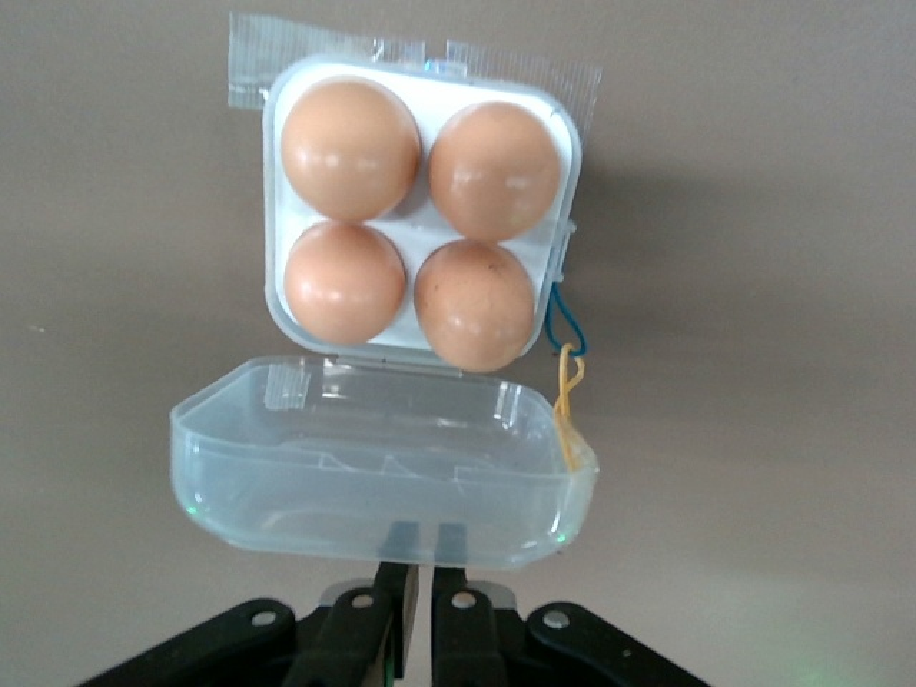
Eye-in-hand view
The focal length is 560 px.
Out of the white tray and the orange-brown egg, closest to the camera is the orange-brown egg.
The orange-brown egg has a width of 4 cm.
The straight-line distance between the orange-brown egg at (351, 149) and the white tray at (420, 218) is 4 cm.
